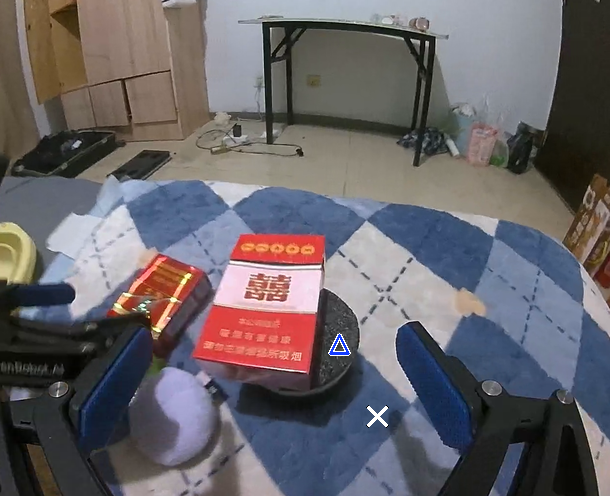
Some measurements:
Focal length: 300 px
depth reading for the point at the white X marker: 18 cm.
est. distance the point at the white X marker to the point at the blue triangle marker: 7 cm.
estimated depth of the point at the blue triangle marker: 17 cm.
